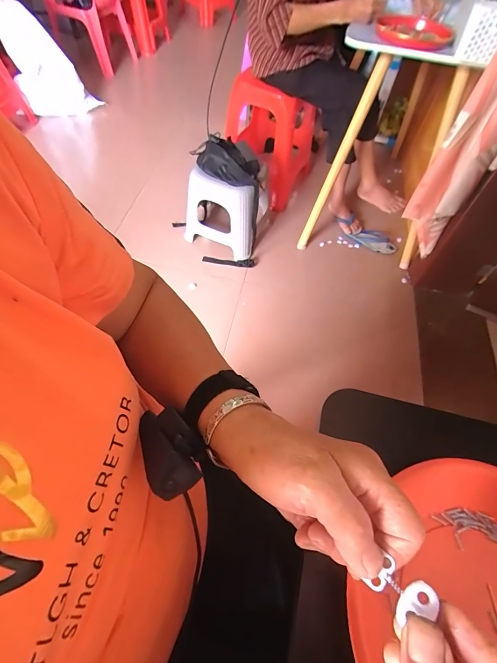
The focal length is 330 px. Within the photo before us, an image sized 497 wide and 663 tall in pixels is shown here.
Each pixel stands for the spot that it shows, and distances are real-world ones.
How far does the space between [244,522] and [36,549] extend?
32.3cm

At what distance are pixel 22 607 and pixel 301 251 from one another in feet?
4.88

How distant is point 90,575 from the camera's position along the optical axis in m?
0.19

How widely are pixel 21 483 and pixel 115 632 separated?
14.4 centimetres

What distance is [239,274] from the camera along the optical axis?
4.630 ft

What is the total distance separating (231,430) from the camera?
0.21 meters

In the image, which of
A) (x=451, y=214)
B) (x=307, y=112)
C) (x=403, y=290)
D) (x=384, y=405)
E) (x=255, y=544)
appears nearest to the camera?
(x=384, y=405)

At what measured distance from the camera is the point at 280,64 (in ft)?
3.72

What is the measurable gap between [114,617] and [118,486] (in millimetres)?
91

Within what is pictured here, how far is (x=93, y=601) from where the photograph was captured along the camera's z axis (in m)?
0.20

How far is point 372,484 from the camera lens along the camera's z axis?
17.9cm

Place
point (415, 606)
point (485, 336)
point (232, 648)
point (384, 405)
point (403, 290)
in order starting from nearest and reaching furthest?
1. point (415, 606)
2. point (384, 405)
3. point (232, 648)
4. point (485, 336)
5. point (403, 290)

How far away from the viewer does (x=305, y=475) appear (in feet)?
0.56

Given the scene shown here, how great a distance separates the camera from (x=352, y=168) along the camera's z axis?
1.47 meters

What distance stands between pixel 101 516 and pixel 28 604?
4.8 cm

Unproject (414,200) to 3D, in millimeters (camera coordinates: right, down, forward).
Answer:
(554, -438, 1110)

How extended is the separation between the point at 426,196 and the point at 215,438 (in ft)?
3.83

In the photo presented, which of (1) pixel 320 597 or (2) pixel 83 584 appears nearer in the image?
(2) pixel 83 584

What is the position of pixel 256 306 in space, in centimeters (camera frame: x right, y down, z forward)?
(3.2, -10.2, 138.4)

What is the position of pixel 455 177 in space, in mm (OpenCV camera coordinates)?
(620, -462, 996)

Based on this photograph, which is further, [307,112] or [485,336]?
[307,112]

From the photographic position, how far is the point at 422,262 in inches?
55.01

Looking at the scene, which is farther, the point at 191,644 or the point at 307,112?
the point at 307,112
